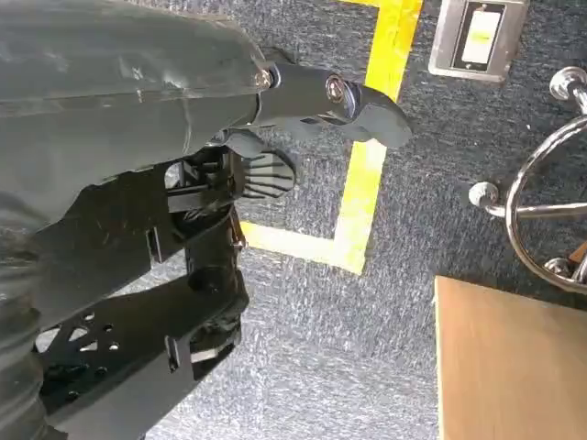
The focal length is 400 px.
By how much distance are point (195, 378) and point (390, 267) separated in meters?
0.54

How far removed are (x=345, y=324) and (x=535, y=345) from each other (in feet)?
1.38

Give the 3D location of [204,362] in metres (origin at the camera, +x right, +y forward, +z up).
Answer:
(-0.096, 0.435, -0.155)

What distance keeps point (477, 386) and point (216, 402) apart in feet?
3.12

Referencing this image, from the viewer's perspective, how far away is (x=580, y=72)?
57.9 centimetres

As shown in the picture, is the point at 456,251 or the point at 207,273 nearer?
the point at 207,273

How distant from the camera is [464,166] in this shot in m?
0.71

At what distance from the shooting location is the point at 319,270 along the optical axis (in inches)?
35.90

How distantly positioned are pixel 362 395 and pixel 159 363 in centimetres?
87.7

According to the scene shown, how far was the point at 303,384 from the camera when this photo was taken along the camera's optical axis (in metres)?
1.14

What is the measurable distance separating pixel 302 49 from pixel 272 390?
963 millimetres

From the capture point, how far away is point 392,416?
1.12 meters

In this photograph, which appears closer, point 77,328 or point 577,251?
point 77,328

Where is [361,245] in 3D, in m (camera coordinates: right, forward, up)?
(0.146, 0.847, -0.054)

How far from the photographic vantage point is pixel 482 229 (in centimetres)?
76.0

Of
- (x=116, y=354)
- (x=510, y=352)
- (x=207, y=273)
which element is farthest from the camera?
(x=510, y=352)

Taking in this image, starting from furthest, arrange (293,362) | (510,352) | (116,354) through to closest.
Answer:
(293,362) → (510,352) → (116,354)

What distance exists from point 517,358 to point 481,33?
1.754 feet

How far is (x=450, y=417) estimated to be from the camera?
556 mm

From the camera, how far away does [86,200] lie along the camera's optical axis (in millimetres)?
257

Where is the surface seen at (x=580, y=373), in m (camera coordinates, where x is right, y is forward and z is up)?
(0.483, 0.648, -0.259)

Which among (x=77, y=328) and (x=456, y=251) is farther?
(x=456, y=251)

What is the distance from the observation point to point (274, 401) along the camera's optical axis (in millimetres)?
1226
